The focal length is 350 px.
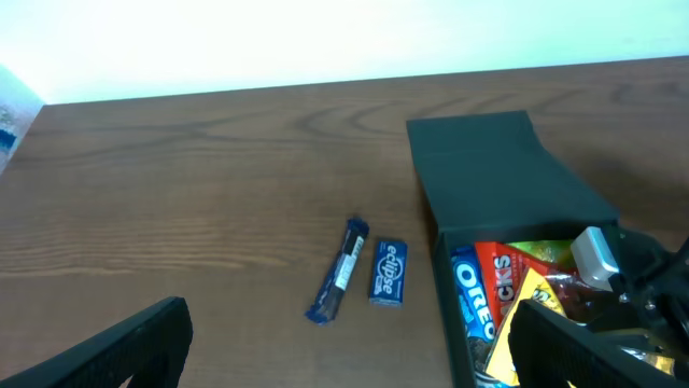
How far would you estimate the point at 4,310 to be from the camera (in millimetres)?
469

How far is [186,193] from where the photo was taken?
54.7cm

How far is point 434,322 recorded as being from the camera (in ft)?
1.375

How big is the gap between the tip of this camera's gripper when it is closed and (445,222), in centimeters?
32.8

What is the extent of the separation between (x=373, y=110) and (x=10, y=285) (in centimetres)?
59.9

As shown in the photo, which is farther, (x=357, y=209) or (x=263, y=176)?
(x=263, y=176)

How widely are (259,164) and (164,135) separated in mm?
200

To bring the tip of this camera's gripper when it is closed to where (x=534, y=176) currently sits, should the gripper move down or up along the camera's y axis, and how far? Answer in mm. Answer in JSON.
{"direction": "up", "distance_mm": 58}

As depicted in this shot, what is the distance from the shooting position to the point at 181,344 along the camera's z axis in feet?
0.309

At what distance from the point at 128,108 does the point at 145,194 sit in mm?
221

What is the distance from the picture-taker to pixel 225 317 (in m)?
0.441

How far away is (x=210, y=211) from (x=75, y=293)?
0.206 meters

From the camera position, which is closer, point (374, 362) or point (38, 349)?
point (374, 362)

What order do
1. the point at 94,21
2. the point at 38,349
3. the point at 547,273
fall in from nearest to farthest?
the point at 547,273, the point at 38,349, the point at 94,21

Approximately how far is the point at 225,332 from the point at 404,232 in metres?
0.264

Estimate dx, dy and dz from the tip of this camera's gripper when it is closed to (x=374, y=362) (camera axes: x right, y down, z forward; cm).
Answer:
(3.2, 16.1, 30.7)

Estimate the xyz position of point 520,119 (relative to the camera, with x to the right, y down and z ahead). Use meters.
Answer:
(0.285, -0.123, 0.570)

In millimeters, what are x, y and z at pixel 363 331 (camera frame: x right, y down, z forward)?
(20, 165, 420)

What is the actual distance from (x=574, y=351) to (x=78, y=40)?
2.630 feet

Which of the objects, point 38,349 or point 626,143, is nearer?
point 38,349

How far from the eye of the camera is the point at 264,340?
1.390ft

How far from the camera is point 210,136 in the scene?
60.7 centimetres

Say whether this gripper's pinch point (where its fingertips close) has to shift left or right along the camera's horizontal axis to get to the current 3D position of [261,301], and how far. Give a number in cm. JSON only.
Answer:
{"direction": "left", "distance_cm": 11.0}

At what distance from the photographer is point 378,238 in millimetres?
482

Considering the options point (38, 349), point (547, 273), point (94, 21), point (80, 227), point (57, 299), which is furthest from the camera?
point (94, 21)

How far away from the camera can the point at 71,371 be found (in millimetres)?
58

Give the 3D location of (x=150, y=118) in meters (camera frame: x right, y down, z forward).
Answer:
(-0.365, -0.141, 0.643)
